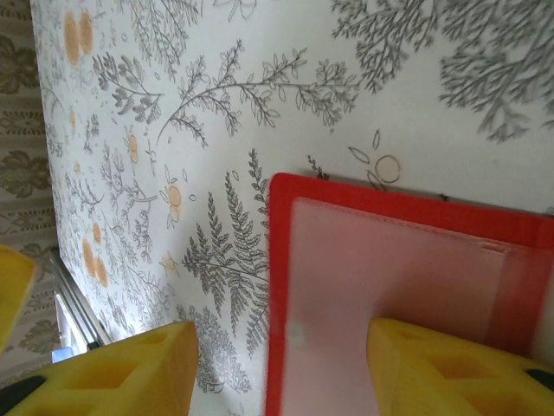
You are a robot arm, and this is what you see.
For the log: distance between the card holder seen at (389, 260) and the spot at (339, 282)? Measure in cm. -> 2.0 centimetres
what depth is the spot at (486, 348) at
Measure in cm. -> 7.1 centimetres
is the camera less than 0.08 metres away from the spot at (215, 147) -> no
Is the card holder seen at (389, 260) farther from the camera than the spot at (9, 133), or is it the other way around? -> the spot at (9, 133)
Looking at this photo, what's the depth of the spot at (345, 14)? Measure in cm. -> 9.2 centimetres
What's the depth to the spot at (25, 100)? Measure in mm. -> 441 millimetres
